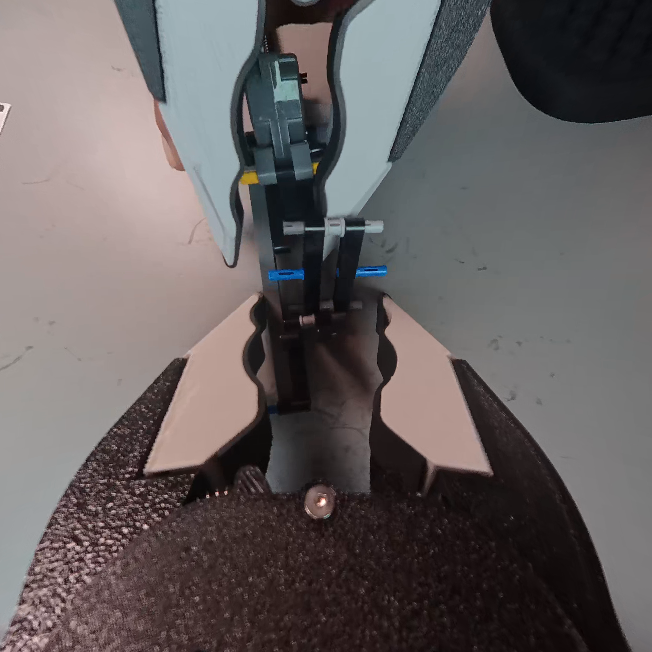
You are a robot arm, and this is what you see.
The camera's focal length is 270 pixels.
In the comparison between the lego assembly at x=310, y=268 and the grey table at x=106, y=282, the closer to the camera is the lego assembly.
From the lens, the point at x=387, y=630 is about 0.04 meters away.
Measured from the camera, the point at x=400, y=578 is 0.04 meters away.
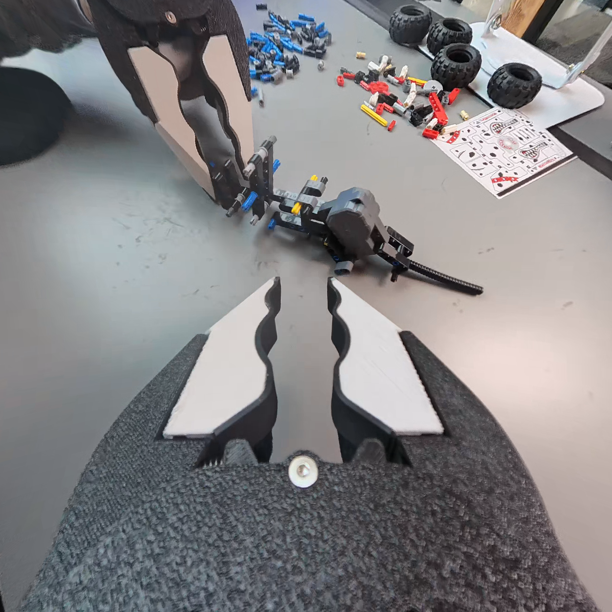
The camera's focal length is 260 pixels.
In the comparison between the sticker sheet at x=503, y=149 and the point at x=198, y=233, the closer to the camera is the point at x=198, y=233.
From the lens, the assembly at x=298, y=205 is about 0.19 meters away.
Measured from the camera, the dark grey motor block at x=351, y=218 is 0.17 meters away.
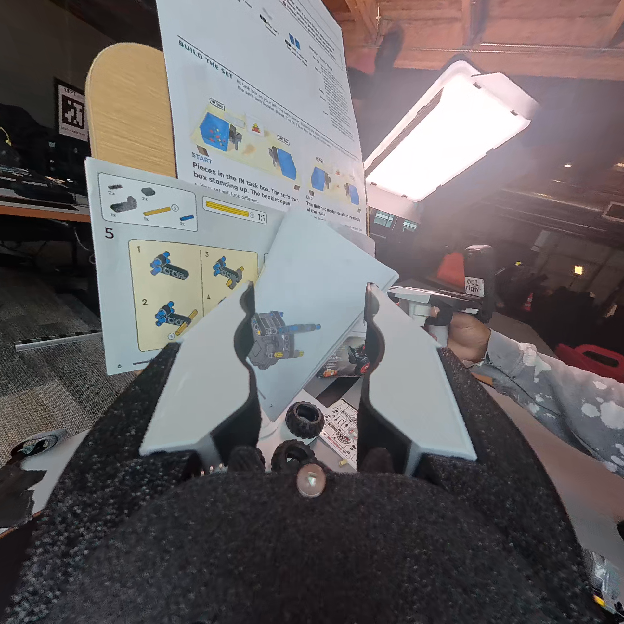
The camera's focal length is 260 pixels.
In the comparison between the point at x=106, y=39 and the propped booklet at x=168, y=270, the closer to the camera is the propped booklet at x=168, y=270.
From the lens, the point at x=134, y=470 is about 0.06 meters away.
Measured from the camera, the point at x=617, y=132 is 3.14 meters away.
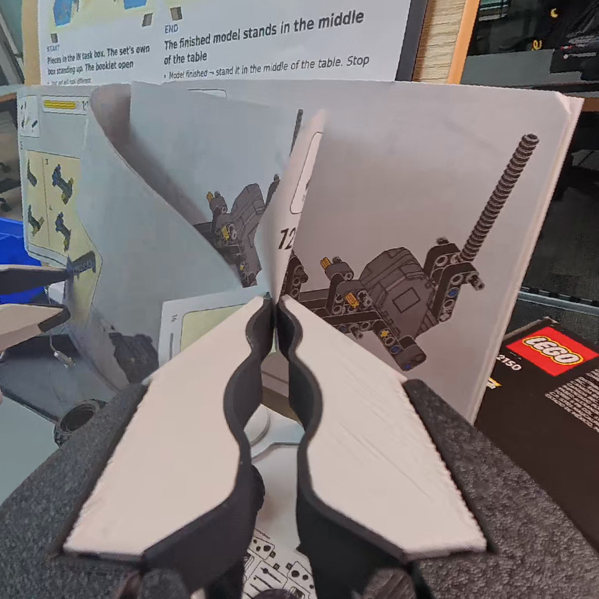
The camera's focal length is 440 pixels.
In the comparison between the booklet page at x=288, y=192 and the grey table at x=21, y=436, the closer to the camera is the booklet page.
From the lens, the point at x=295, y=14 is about 0.19 meters away.
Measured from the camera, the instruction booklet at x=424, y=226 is 0.16 meters away.
